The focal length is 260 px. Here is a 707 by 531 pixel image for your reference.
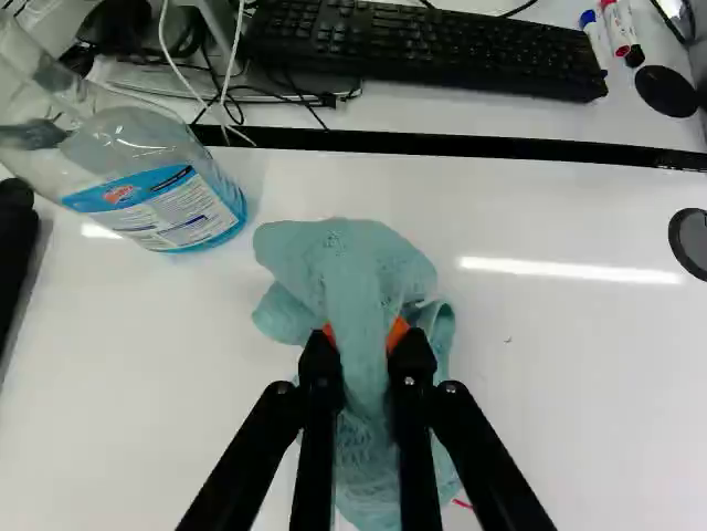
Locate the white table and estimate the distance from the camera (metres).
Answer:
(598, 387), 0.253 metres

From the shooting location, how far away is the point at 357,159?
31.8cm

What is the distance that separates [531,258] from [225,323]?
33.1cm

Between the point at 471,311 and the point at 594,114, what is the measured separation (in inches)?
12.09

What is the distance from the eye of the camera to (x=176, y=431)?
245 millimetres

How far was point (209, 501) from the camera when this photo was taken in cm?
8.1

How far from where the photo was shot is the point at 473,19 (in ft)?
1.095

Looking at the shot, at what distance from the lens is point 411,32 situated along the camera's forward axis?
320 mm

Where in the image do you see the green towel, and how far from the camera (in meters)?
(350, 259), 0.127 meters

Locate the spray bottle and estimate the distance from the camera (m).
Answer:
(182,210), 0.223 m

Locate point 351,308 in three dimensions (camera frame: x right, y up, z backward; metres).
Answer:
(-0.005, -0.014, -0.118)

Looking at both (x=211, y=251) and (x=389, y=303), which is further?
(x=211, y=251)

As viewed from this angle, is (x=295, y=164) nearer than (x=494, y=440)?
No

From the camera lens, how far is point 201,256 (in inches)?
11.38

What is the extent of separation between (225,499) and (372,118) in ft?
1.199

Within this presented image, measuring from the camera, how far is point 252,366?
0.260 m

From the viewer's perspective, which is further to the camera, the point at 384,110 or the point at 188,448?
the point at 384,110

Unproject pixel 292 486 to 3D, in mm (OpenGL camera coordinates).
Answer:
(-63, -184, -229)

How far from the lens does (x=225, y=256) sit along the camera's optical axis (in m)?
0.289

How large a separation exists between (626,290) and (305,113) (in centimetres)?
41.8
